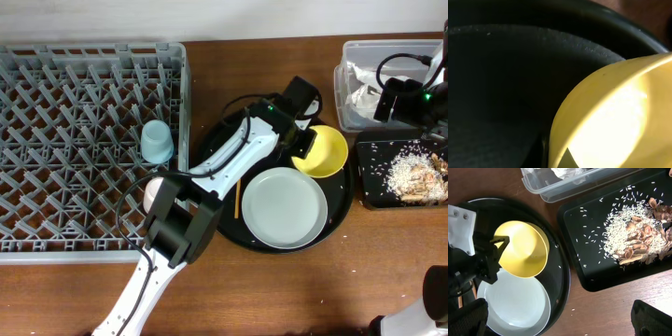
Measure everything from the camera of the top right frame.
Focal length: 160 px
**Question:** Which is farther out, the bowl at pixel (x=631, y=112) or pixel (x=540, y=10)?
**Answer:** The bowl at pixel (x=631, y=112).

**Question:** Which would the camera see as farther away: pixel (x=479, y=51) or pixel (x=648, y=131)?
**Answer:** Pixel (x=648, y=131).

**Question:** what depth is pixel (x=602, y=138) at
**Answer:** Approx. 11.7 centimeters.

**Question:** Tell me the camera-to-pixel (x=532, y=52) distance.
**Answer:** Approx. 10.7 centimeters.

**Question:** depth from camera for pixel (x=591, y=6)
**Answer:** Approx. 9.6 centimeters.

